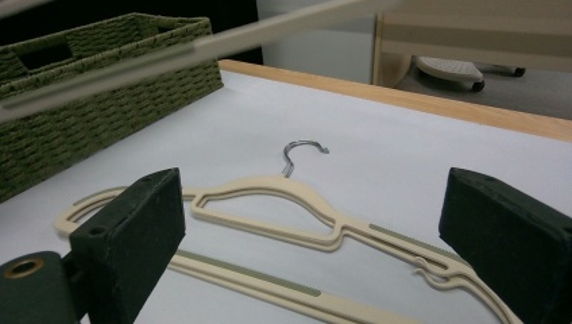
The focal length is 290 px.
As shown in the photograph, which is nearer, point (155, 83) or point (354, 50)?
point (155, 83)

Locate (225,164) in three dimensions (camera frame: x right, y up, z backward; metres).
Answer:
(-0.074, -0.003, -0.365)

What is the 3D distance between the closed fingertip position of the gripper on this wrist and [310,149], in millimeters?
262

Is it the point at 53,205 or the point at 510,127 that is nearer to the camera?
the point at 53,205

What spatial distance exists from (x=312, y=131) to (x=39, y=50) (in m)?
0.537

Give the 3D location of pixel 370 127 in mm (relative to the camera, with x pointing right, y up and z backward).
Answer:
(115, 46, -397)

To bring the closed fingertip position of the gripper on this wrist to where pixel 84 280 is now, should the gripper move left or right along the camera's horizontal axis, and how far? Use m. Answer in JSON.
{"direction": "left", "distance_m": 0.050}

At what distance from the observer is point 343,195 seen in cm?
30.2

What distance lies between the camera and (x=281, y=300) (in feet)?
0.722

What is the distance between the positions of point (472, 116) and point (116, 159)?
1.660ft

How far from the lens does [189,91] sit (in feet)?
1.654

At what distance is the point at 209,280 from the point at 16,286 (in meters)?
0.202

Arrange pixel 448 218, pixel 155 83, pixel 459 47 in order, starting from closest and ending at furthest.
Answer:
pixel 448 218 → pixel 155 83 → pixel 459 47

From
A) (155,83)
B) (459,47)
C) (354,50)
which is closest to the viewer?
(155,83)

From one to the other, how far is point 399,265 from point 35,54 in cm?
69.5

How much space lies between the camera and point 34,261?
0.059m

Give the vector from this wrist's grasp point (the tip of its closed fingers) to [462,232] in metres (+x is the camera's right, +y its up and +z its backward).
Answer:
(0.041, -0.013, 0.030)

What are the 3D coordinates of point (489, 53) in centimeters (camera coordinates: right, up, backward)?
(82.9, 44.1, -118.6)

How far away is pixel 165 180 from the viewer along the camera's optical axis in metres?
0.083

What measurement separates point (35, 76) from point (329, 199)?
0.368 metres

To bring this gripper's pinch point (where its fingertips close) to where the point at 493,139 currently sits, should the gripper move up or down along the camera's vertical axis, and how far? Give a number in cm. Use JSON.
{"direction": "up", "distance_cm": 3.3}

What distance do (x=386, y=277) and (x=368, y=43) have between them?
4.628ft

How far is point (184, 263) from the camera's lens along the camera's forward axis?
0.831 ft

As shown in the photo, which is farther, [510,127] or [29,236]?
[510,127]

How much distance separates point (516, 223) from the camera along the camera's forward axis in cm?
6.5

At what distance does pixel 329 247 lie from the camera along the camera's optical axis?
0.828 ft

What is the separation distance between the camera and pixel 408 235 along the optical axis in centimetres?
25.4
